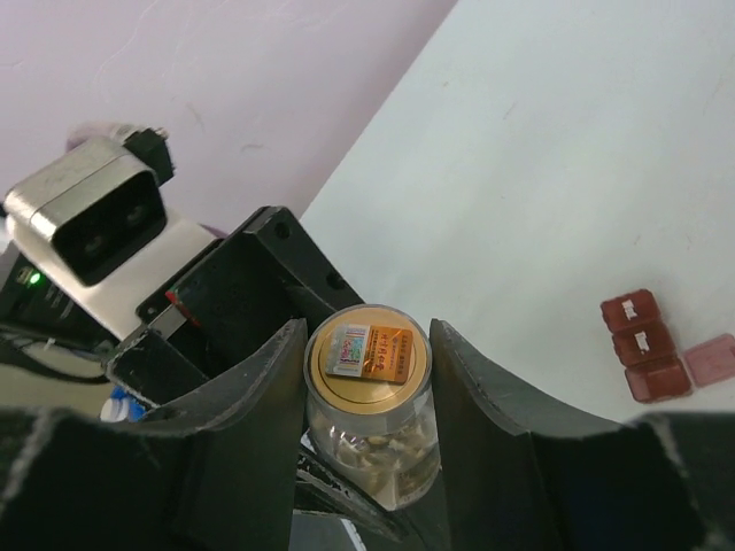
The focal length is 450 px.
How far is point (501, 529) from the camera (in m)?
0.074
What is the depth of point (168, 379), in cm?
16.8
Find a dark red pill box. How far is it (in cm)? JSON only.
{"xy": [662, 379], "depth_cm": 33.0}
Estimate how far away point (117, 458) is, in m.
0.044
